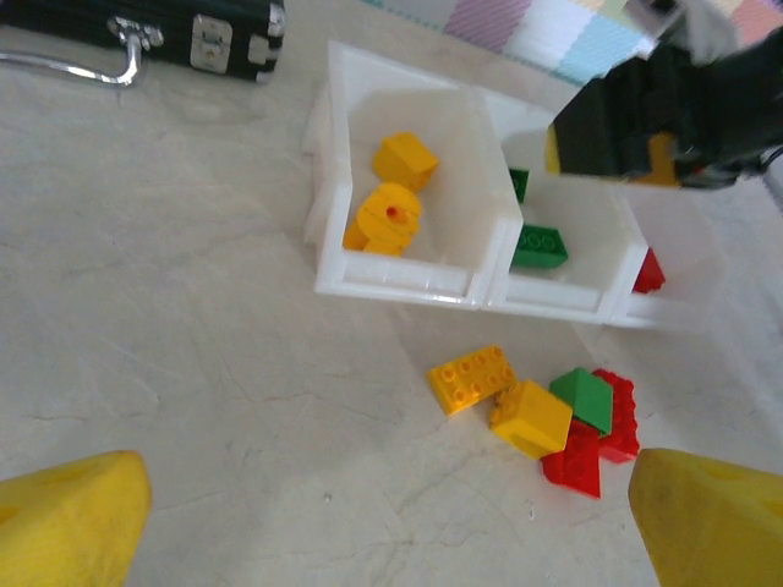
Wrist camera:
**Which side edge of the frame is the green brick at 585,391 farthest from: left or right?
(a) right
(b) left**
b

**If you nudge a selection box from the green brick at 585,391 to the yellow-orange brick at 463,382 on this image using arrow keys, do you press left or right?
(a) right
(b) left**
b

